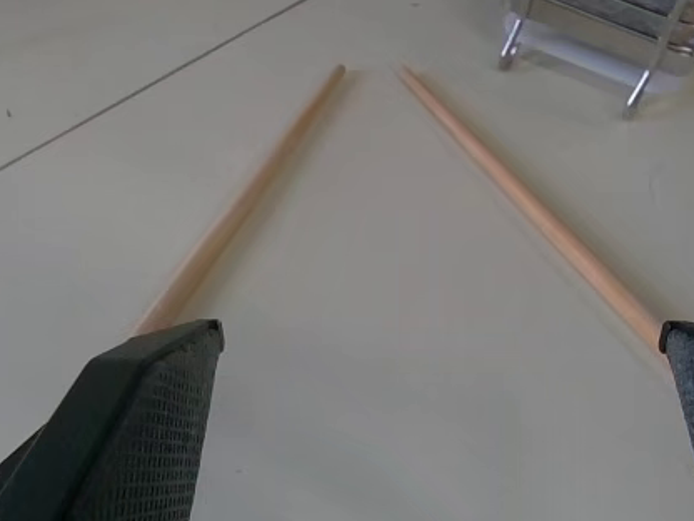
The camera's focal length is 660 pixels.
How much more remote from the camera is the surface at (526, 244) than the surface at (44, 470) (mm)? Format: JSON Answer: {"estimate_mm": 162}
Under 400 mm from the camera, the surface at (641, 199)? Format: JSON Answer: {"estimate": true}
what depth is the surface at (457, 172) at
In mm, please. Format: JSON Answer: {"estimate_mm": 246}
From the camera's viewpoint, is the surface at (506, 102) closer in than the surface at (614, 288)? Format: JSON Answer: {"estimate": false}
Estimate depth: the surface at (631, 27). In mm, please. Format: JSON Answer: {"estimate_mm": 271}
